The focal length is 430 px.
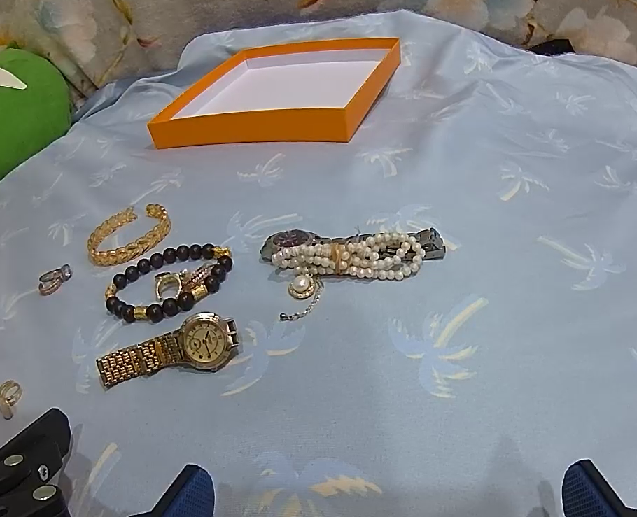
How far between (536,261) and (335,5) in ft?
1.631

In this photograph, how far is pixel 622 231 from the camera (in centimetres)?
21.5

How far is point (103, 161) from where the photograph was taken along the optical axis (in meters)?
0.408

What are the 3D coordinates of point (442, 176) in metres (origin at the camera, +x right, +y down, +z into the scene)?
(0.080, -0.057, 0.279)

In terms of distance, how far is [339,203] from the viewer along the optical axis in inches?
10.34

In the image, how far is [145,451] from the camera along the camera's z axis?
140 mm

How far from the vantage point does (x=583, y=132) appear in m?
0.348

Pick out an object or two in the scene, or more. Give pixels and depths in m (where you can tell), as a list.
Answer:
- gold cuff bangle [130,236]
- dark bead bracelet [167,285]
- gold watch [169,349]: 0.170 m
- pearl bracelet [348,255]
- pearl ring [8,398]
- empty orange box [253,127]: 0.361 m

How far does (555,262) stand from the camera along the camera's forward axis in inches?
7.71

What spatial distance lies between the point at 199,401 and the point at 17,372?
0.119 m

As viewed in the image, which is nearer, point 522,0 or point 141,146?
point 141,146

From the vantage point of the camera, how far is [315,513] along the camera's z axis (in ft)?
0.374

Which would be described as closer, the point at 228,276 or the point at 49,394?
the point at 49,394

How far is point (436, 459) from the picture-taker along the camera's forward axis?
0.404 feet

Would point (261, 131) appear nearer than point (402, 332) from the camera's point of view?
No

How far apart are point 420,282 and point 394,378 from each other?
2.23 inches

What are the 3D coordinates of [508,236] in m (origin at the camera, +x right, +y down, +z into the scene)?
(0.101, -0.015, 0.218)

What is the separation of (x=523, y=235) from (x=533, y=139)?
0.531 feet
